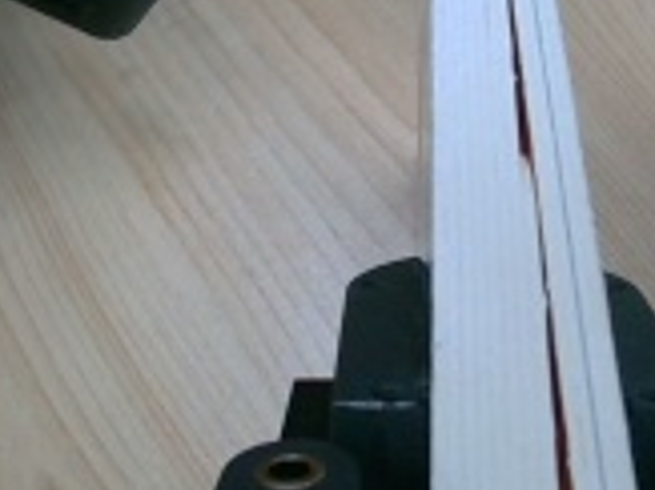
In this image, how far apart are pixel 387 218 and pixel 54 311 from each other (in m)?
0.091

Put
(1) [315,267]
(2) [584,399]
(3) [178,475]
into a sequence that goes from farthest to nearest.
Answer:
(1) [315,267], (3) [178,475], (2) [584,399]

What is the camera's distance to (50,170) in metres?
0.262

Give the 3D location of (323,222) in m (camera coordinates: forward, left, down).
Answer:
(0.243, 0.000, -0.006)

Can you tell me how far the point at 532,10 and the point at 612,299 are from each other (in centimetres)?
4.7

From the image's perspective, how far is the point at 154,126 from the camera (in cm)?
26.8

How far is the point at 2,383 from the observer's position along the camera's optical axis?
0.224 metres

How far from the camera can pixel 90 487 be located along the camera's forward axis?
206 mm

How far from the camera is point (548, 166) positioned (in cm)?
9.5

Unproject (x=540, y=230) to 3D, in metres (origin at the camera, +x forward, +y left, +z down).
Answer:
(0.089, -0.022, -0.001)

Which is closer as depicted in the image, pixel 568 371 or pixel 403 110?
pixel 568 371

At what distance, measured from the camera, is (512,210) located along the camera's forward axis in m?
0.092

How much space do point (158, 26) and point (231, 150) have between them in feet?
0.196

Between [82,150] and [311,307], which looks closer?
[311,307]

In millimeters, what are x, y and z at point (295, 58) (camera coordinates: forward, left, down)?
(279, 9, -59)

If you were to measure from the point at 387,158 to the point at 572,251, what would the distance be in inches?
6.61

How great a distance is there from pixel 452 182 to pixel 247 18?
21.0 centimetres

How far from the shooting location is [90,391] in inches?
8.67

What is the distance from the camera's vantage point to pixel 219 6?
11.61 inches

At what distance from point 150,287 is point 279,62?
0.086 meters

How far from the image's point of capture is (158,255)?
241 mm

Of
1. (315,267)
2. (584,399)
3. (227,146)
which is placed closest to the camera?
(584,399)

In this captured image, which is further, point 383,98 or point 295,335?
point 383,98
